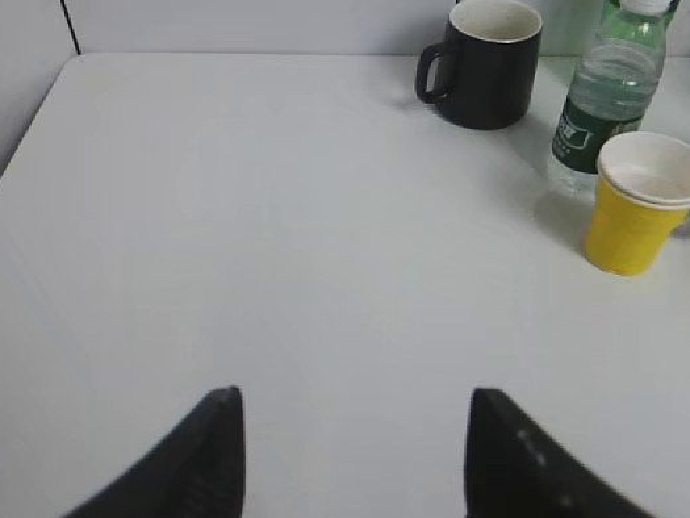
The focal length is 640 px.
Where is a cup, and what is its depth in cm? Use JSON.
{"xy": [644, 201], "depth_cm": 41.5}
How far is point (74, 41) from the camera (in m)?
0.66
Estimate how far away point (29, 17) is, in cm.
60.2
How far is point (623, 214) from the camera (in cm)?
43.1
